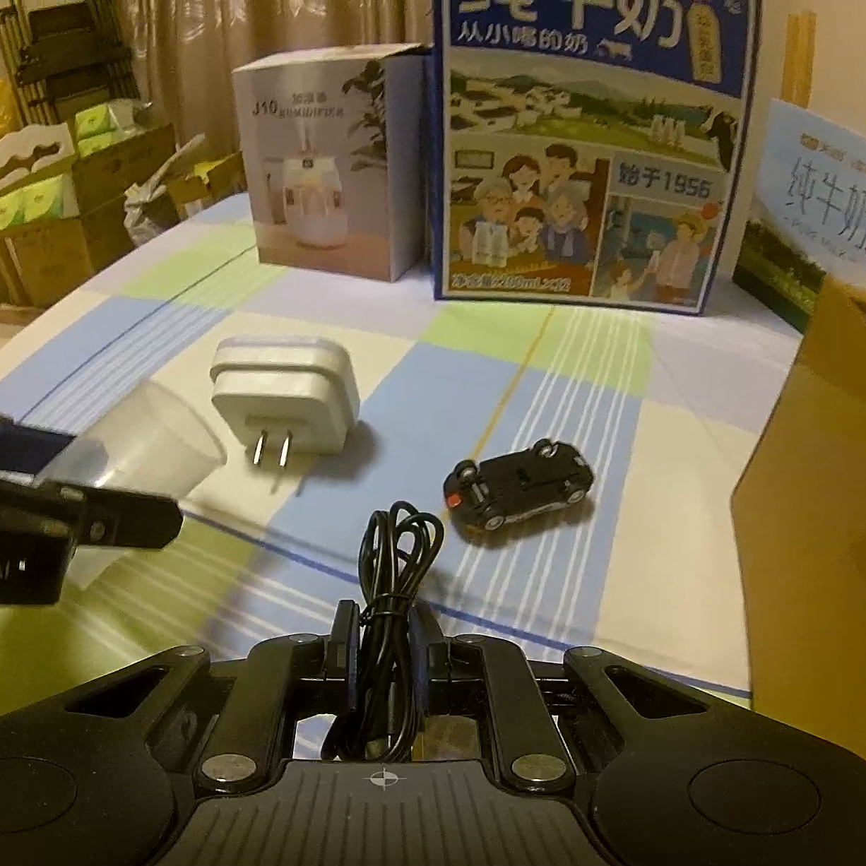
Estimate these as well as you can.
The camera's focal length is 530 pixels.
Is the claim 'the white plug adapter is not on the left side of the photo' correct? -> No.
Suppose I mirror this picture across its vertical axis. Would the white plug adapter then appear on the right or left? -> Right.
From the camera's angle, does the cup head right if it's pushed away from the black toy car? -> No.
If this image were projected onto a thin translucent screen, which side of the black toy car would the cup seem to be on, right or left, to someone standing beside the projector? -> Left.
